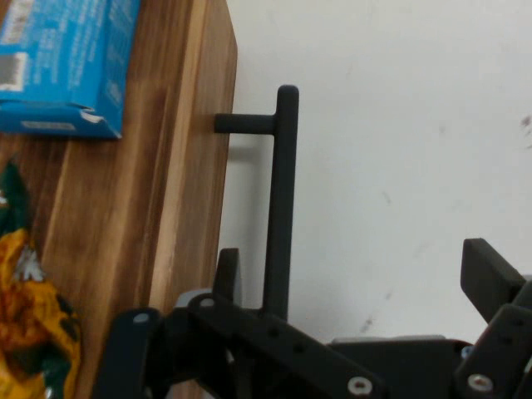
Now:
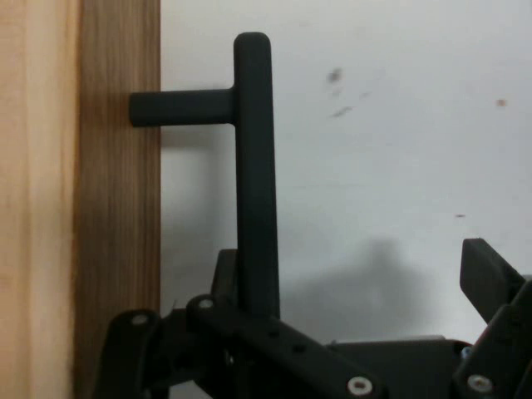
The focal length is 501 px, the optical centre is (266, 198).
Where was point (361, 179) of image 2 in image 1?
out of view
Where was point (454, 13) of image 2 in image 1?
out of view
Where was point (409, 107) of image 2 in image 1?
out of view
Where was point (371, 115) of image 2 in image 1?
out of view
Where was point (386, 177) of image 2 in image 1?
out of view
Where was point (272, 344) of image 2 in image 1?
on the gripper
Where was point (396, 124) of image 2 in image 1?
out of view
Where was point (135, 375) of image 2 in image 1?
on the gripper
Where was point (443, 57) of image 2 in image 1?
out of view
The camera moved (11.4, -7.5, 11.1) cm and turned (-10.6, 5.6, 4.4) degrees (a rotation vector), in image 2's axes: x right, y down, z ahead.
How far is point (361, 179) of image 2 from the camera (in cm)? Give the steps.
Same point in image 1: out of view, so can't triangulate
Depth by eye ≈ 25.3 cm
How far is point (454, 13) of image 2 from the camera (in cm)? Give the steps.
Same point in image 1: out of view, so can't triangulate
Depth by eye ≈ 26.4 cm
